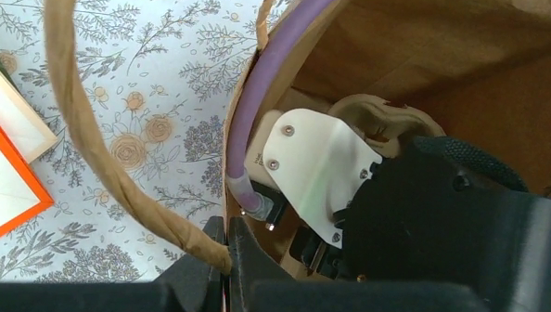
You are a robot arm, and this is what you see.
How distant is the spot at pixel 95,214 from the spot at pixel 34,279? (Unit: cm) About 8.9 cm
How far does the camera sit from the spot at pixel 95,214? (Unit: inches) About 15.6 in
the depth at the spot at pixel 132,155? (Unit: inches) About 16.2 in
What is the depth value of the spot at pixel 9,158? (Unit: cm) About 36.6 cm
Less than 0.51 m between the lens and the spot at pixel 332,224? Yes
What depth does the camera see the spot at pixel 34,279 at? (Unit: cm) About 37.8 cm
